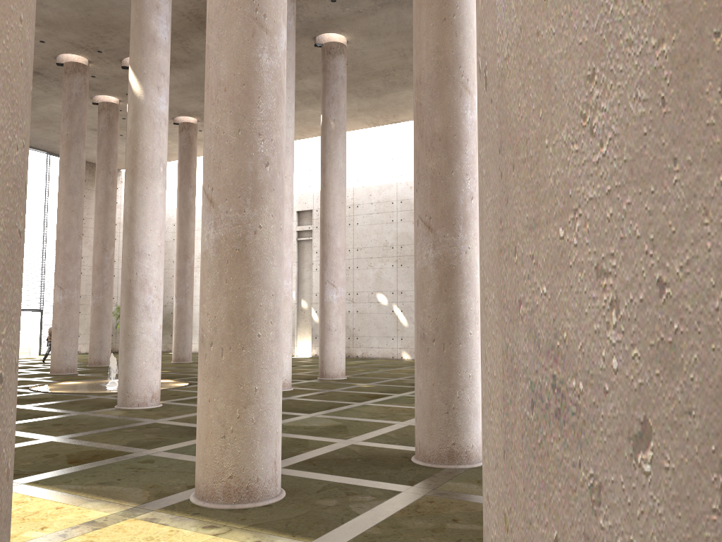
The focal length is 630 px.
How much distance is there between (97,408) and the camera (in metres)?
11.9

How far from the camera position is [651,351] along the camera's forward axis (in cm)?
104

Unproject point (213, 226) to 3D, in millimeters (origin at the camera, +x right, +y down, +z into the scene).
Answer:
(-1366, -416, 5811)

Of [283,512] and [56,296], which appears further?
[56,296]

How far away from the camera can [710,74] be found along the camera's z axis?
1.04m

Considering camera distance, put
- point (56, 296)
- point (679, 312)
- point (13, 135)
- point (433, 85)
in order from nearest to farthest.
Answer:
point (679, 312) → point (13, 135) → point (433, 85) → point (56, 296)

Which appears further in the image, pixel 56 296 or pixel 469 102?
pixel 56 296

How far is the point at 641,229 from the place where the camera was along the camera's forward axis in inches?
41.8

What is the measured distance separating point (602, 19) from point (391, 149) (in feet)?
94.9

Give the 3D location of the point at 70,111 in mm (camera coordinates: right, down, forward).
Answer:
(-9585, -5276, 20656)

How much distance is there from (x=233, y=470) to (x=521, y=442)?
190 inches

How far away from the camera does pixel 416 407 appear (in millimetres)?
7472

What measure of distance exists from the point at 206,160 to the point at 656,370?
17.9 ft

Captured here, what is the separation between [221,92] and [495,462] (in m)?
5.29

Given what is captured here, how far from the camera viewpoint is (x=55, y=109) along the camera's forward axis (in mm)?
26006

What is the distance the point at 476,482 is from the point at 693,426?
5.81 metres

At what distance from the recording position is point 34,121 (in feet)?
90.7

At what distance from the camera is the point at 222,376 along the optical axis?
564cm

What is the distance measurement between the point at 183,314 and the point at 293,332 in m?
6.69

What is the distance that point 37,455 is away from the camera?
25.3ft

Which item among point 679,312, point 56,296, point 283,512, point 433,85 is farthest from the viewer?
point 56,296

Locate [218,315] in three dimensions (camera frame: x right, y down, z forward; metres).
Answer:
(-1.30, 0.41, 5.71)

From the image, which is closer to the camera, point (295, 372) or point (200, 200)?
point (295, 372)
